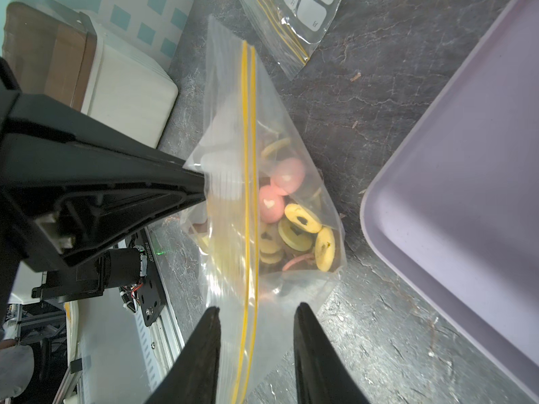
Q: Report fingertip-to-ziploc bag at x=289, y=23 range. I need it in millimeters. Roughly is fine. Reply in plain English.
A: 257 millimetres.
Q: What's the distance from the claw tips to the lilac tray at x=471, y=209, in millimeters? Roughly is fine. Reply in plain English.
A: I estimate 144 millimetres.
